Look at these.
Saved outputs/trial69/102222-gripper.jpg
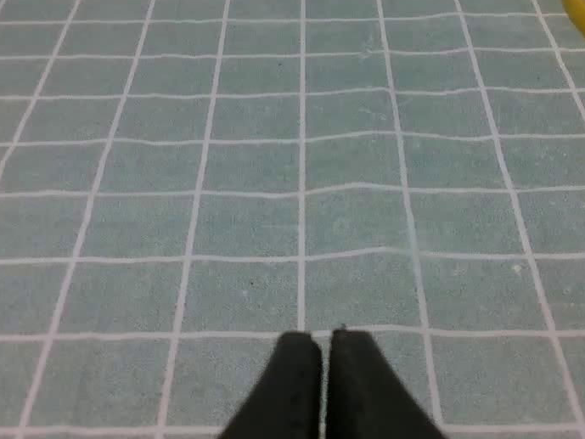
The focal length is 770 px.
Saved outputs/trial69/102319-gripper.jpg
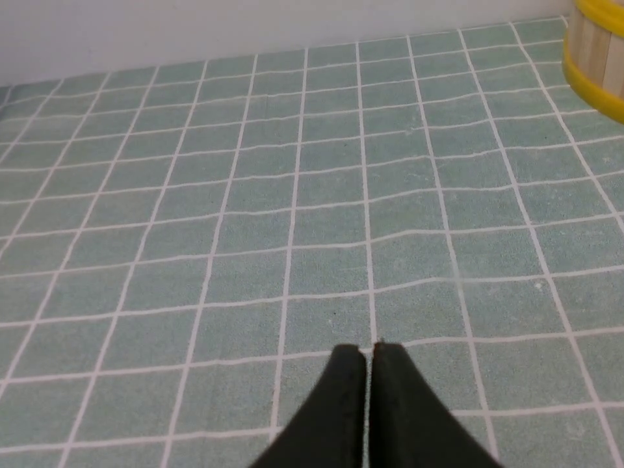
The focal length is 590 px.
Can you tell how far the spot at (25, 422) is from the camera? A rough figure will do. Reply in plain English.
Measured from the camera, the spot at (25, 422) is 29 centimetres away.

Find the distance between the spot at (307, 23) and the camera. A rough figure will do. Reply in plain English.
From the lens, the spot at (307, 23) is about 56 centimetres away.

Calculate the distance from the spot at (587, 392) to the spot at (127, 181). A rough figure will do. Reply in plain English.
From the spot at (587, 392) to the spot at (127, 181) it is 33 centimetres.

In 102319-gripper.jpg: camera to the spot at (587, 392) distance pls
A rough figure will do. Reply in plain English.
Relative to the camera, the spot at (587, 392) sits at a depth of 25 centimetres.

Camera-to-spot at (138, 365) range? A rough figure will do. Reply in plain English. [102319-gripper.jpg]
The depth at the spot at (138, 365) is 31 centimetres.

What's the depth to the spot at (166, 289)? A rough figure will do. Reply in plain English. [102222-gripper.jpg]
The z-distance from the camera to the spot at (166, 289) is 31 centimetres.

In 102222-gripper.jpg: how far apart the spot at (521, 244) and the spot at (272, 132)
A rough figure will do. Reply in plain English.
The vector from the spot at (521, 244) to the spot at (272, 132) has a length of 13 centimetres.

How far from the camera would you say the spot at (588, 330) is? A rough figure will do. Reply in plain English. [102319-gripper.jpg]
Seen from the camera, the spot at (588, 330) lies at a depth of 27 centimetres.

